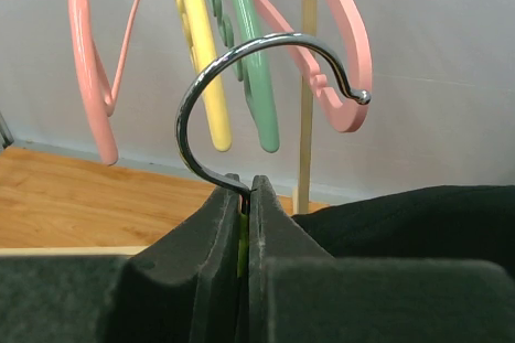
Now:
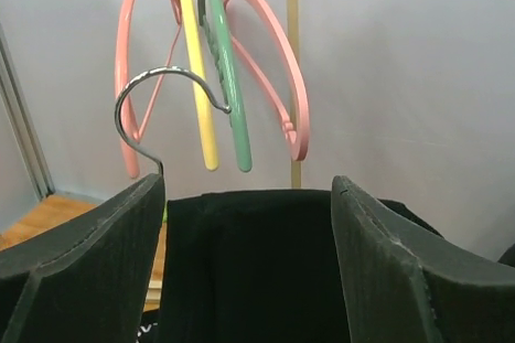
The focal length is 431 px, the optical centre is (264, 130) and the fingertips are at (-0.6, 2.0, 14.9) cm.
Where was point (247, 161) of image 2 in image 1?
[273, 139]
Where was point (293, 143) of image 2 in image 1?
[337, 108]
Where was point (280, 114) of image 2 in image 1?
[304, 59]
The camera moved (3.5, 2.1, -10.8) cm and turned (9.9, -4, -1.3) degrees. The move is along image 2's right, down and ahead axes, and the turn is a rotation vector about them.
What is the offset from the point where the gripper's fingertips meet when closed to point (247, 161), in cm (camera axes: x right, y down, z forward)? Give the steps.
In image 1: (273, 139)
Lens distortion: small
Corrected for the turn = (273, 139) rotated by (-9.9, 4, 1.3) degrees = (303, 215)
Disparity in x = 303 - 247 = 56 px
Pixels from centre = 303 - 264 = 39 px
Depth = (focal length * move right - pixels from centre * move ahead) / disparity = (431 * 3.5 - 39 * (-10.8)) / 56 = (1508.5 - (-421.2)) / 56 = 1929.7 / 56 = 34.5 cm
Right of the camera = (x - centre x) * depth / focal length = (247 - 264) * 34.5 / 431 = -1.4 cm
Down from the camera = (y - centre y) * depth / focal length = (161 - 130) * 34.5 / 431 = 2.5 cm
From the fingertips = (right, down, depth) - fingertips = (-1.4, 2.5, 34.5) - (-0.6, 2.0, 14.9) = (-0.8, 0.5, 19.6) cm
Between the fingers? no
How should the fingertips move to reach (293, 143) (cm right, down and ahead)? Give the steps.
In image 1: (337, 108)
Lens distortion: small
Corrected for the turn = (337, 108) rotated by (-9.9, 4, 1.3) degrees = (369, 185)
Disparity in x = 369 - 293 = 76 px
Pixels from centre = 369 - 264 = 105 px
Depth = (focal length * move right - pixels from centre * move ahead) / disparity = (431 * 3.5 - 105 * (-10.8)) / 76 = (1508.5 - (-1134)) / 76 = 2642.5 / 76 = 34.8 cm
Right of the camera = (x - centre x) * depth / focal length = (293 - 264) * 34.8 / 431 = 2.3 cm
Down from the camera = (y - centre y) * depth / focal length = (143 - 130) * 34.8 / 431 = 1.0 cm
From the fingertips = (right, down, depth) - fingertips = (2.3, 1.0, 34.8) - (-0.6, 2.0, 14.9) = (2.9, -1.0, 19.9) cm
Between the fingers? no
